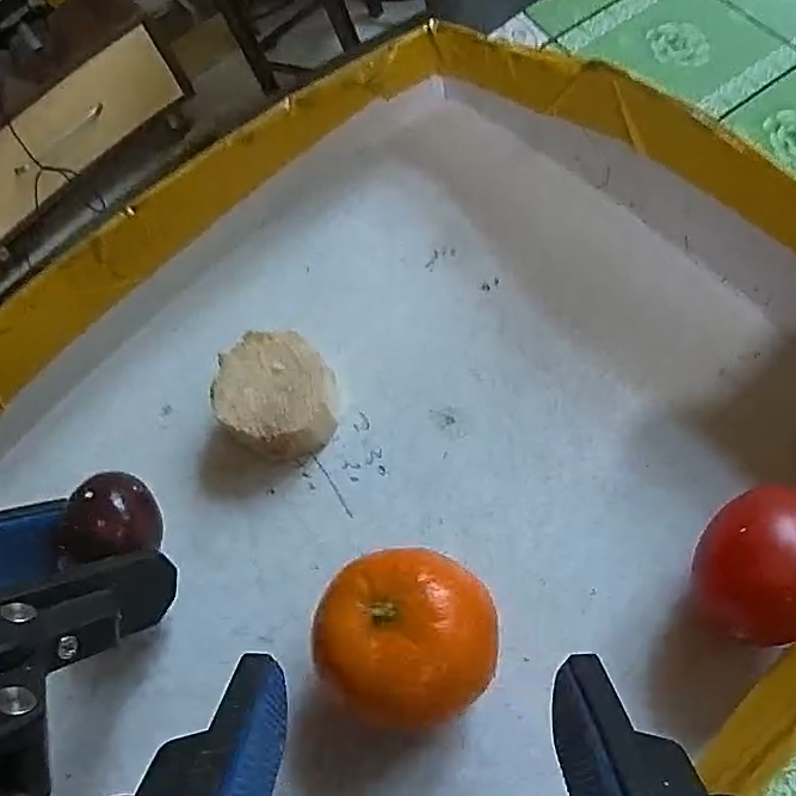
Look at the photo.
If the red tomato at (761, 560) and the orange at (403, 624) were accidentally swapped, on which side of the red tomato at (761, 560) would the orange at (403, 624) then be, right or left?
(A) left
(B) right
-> (B)
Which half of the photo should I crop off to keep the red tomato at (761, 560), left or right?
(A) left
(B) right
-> (A)
